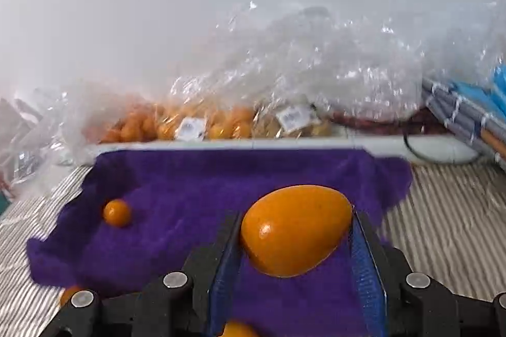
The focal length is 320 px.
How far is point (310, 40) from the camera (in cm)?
46.7
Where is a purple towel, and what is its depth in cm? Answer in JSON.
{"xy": [180, 194], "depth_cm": 35.9}
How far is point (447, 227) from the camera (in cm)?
27.8
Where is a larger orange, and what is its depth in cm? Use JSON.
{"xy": [291, 229], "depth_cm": 10.3}
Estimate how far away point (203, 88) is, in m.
0.498
